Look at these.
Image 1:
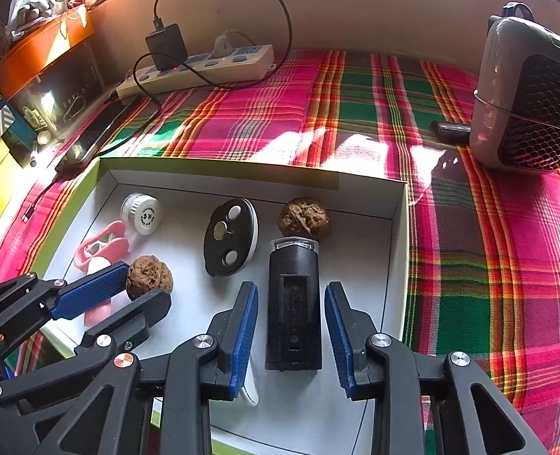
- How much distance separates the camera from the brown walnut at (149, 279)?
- about 13.2 centimetres
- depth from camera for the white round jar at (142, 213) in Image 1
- about 16.3 centimetres
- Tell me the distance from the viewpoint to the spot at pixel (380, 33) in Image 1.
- about 29.5 centimetres
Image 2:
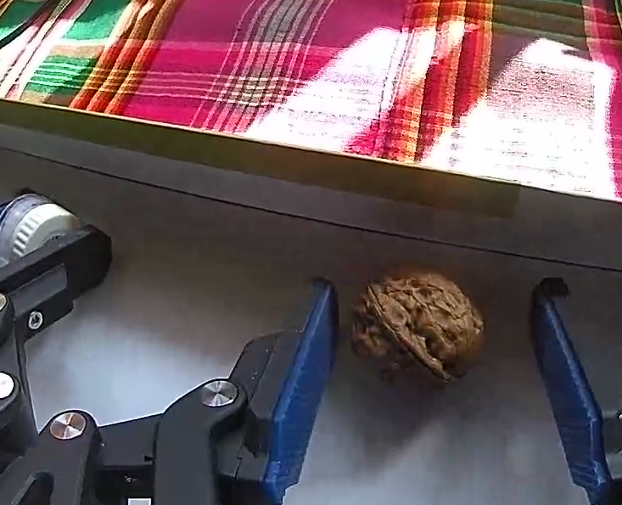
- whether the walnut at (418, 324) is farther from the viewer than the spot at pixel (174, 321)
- no
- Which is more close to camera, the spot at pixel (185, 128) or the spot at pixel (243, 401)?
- the spot at pixel (243, 401)
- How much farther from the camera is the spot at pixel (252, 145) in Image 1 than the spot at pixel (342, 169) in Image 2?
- 10.1 centimetres
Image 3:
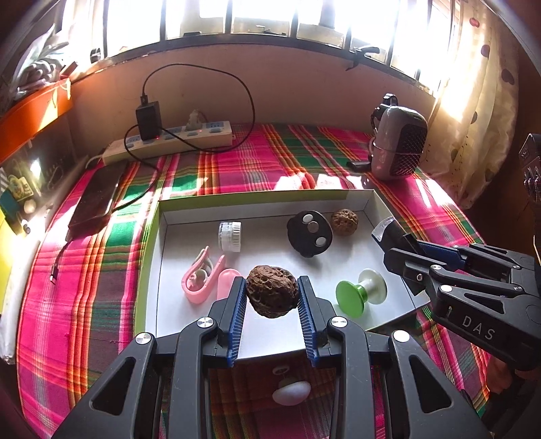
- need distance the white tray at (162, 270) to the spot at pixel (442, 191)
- about 51.6 centimetres
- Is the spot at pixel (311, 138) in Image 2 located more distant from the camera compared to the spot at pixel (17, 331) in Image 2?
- yes
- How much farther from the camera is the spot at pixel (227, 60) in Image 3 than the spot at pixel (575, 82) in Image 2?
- 16.6 centimetres
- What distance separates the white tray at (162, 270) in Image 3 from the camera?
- about 16.8 centimetres
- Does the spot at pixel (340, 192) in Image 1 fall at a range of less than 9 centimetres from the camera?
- no
